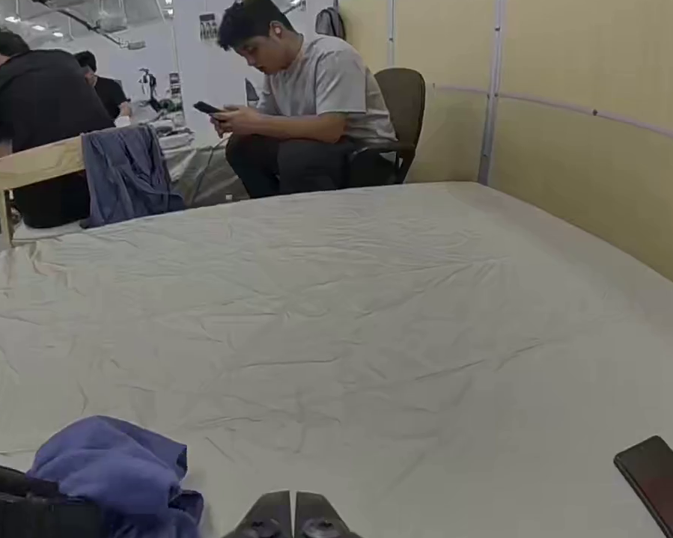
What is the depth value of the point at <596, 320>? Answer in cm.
Approximately 55.3 centimeters.
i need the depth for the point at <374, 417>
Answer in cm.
It's about 40.6 centimeters away.
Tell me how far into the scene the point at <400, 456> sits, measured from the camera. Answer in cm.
I'd estimate 36.1 centimeters.
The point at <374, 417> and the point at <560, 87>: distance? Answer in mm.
~1304 millimeters
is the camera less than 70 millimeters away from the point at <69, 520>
No
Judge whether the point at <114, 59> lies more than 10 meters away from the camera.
No
